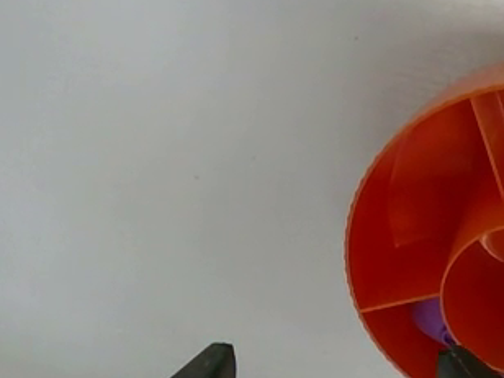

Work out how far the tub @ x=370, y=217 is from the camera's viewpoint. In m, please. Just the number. 0.285
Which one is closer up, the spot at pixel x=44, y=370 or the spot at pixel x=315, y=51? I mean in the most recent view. spot at pixel x=315, y=51
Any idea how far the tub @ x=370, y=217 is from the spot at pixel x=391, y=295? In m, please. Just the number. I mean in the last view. 0.038
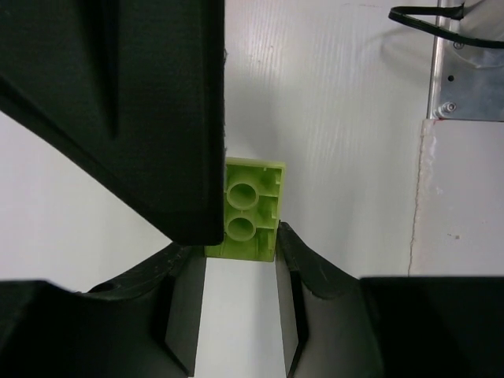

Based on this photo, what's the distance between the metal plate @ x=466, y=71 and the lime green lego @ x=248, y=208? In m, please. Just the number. 0.312
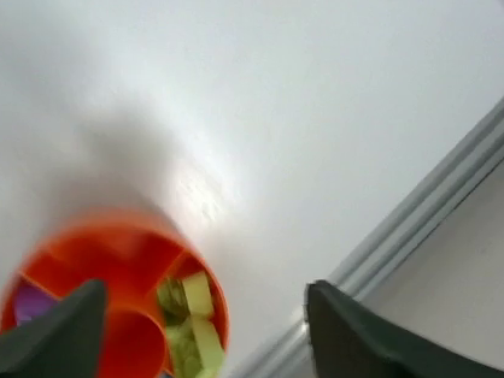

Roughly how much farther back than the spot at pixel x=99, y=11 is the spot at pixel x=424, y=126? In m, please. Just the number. 0.084
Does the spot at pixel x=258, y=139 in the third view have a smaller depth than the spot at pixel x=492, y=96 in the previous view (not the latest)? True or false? false
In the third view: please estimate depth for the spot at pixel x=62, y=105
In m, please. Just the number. 0.359
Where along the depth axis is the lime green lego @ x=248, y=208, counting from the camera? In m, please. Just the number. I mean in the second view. 0.123
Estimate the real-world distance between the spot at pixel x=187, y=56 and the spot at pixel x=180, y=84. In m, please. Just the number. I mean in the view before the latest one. 0.005
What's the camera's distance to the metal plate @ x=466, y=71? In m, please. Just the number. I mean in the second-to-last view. 0.308
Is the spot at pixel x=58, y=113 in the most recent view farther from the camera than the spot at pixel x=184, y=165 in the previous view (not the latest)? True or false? true
